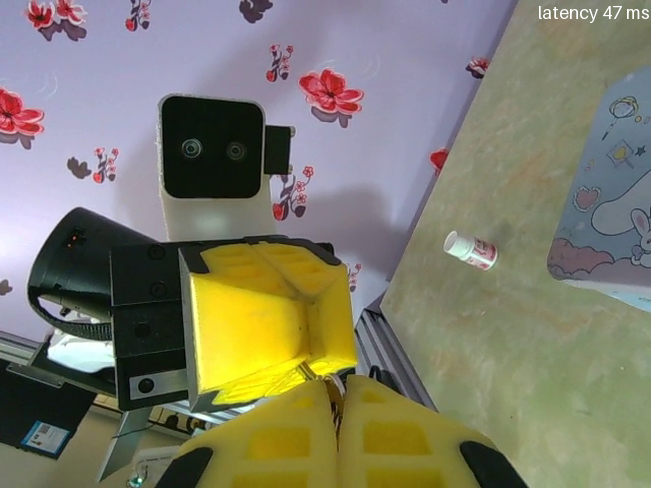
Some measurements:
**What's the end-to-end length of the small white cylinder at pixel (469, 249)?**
About 57 mm

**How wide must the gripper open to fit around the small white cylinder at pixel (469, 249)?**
About 28 mm

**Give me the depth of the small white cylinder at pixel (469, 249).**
About 415 mm

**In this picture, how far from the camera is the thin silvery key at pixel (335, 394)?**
About 82 mm

